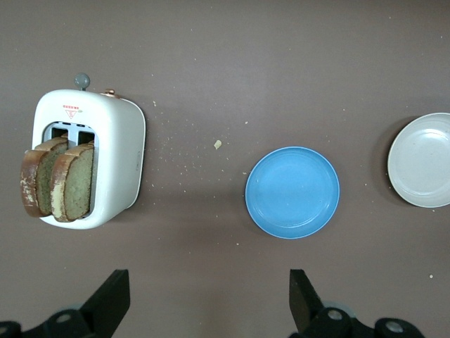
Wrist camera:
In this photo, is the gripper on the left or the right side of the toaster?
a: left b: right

b

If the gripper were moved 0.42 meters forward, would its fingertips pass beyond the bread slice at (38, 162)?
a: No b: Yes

b

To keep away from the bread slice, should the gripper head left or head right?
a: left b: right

b

